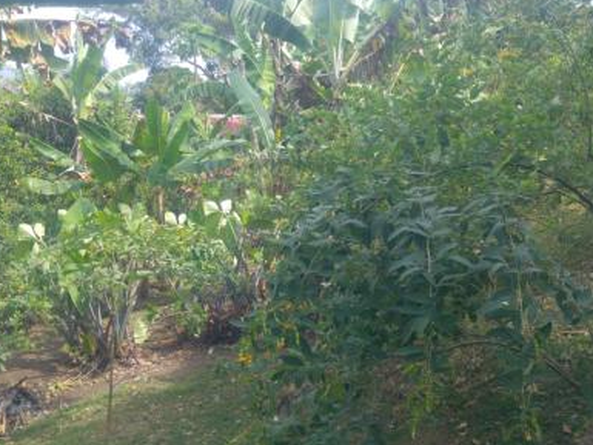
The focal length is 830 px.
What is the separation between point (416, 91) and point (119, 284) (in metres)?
3.82

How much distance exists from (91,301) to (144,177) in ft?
8.58

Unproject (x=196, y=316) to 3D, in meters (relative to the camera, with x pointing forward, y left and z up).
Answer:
(7.66, 0.92, -0.87)

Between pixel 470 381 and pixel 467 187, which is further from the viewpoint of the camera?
pixel 470 381

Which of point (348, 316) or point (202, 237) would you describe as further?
point (202, 237)

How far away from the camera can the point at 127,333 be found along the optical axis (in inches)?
350

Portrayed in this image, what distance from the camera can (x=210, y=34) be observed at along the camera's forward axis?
12277mm

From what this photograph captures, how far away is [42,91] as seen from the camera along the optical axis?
1474 centimetres

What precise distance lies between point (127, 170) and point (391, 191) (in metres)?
7.30

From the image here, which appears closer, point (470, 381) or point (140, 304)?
point (470, 381)

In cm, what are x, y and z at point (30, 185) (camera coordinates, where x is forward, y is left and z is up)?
(1095, 349, 48)

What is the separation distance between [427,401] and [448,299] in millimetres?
418

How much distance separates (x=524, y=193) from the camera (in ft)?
10.1

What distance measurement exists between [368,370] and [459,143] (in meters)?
0.95

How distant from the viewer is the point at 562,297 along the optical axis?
2638 mm

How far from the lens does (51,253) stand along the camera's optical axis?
699 centimetres

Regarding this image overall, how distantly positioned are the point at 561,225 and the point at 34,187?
8.53m

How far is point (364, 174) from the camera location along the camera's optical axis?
3.28 metres

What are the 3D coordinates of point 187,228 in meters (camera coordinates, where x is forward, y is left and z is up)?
(7.77, 1.02, -0.06)

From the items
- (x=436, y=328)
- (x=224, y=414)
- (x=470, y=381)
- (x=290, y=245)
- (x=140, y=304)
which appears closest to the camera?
(x=436, y=328)

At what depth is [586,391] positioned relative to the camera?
9.57 ft

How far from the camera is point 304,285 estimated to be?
3.13 meters

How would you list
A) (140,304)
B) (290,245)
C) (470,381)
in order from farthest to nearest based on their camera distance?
(140,304)
(470,381)
(290,245)
